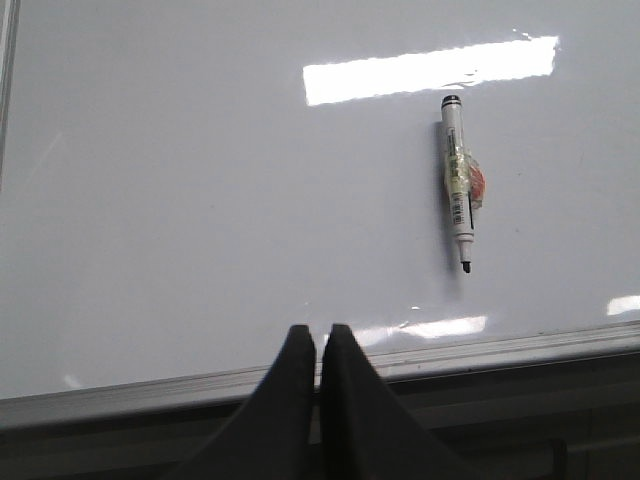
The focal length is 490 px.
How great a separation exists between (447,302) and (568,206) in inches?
4.79

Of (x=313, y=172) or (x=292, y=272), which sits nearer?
(x=292, y=272)

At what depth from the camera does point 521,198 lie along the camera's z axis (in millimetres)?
378

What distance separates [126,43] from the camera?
41.5cm

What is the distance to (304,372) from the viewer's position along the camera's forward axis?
0.089 meters

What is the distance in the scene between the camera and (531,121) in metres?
0.398

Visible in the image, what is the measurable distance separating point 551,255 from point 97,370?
330 millimetres

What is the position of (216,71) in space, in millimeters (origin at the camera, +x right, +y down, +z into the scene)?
(-86, -122, 408)

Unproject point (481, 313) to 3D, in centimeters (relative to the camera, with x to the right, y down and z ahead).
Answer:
(11.5, 6.6, 35.2)

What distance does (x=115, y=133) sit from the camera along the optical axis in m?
0.388

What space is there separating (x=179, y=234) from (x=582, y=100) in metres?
0.337

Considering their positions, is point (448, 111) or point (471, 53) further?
point (471, 53)

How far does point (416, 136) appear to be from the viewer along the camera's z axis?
392 mm

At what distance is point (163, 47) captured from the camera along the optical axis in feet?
1.359

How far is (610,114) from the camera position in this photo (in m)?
0.401

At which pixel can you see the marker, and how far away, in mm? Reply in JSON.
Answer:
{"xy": [460, 185], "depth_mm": 352}

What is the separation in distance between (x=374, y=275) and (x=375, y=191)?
0.214ft

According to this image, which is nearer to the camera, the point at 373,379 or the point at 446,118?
the point at 373,379
